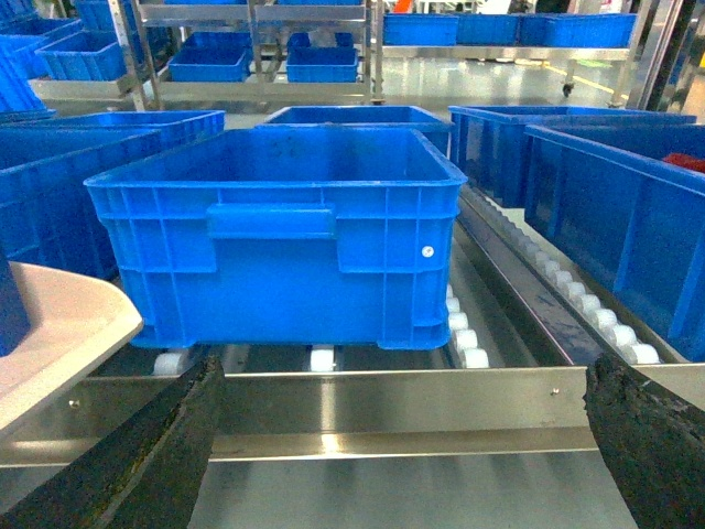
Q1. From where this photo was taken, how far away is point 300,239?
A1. 37.5 cm

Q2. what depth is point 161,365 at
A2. 41.4 cm

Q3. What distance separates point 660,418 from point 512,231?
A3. 73.1 cm

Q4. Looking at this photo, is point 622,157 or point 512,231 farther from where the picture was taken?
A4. Point 512,231

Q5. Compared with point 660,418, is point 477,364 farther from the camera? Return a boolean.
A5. True

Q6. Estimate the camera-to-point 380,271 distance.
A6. 38.5 cm

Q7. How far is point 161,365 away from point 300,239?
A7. 18.3 cm

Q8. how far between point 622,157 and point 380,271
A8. 32.9 cm

